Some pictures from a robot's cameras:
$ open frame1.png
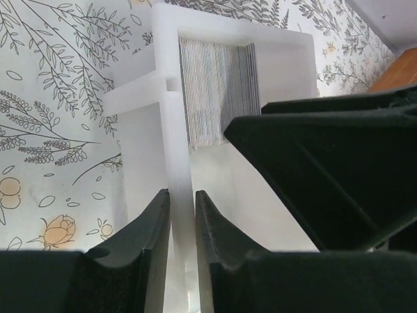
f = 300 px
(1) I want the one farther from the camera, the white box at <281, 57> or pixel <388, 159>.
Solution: the white box at <281, 57>
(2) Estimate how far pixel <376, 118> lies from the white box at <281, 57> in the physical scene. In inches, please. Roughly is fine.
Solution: 4 inches
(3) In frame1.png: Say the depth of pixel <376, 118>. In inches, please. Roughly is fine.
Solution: 4 inches
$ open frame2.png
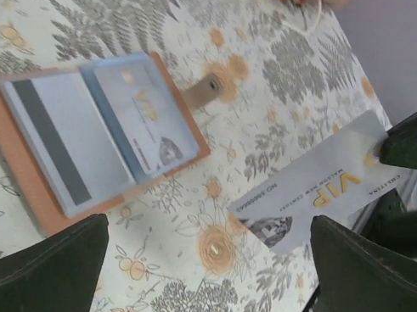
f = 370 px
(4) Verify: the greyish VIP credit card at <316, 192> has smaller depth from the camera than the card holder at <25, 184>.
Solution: yes
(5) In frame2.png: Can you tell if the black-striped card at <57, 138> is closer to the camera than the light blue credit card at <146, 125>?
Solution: yes
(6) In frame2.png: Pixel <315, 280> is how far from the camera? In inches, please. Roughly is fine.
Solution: 15 inches
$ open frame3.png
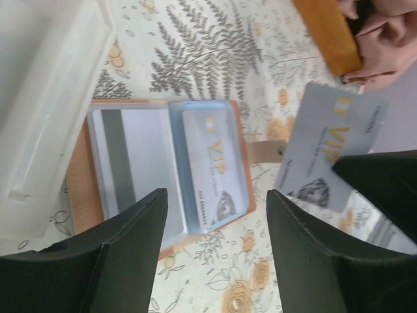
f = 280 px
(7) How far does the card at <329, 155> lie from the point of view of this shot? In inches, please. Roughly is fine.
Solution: 8 inches
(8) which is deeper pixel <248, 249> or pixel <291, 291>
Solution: pixel <248, 249>
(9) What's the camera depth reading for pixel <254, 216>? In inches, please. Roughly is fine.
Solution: 11 inches
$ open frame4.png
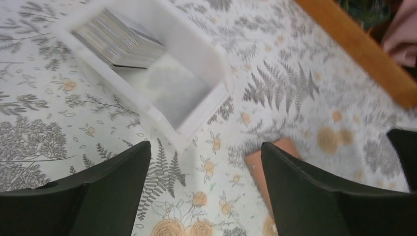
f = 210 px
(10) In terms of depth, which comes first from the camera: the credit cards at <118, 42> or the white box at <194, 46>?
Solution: the credit cards
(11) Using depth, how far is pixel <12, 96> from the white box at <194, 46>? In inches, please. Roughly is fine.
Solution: 9 inches
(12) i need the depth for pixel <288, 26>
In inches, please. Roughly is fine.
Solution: 16 inches
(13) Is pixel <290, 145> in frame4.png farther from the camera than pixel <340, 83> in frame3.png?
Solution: no
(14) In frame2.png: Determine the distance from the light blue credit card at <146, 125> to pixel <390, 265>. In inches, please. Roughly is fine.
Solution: 9 inches
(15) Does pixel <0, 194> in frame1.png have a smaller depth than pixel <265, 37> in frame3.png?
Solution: yes
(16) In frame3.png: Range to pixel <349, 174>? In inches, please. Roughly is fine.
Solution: 7 inches
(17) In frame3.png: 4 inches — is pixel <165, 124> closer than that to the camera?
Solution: no
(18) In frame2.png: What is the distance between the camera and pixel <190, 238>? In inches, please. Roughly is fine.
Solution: 11 inches
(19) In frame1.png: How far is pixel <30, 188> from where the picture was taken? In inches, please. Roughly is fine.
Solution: 6 inches
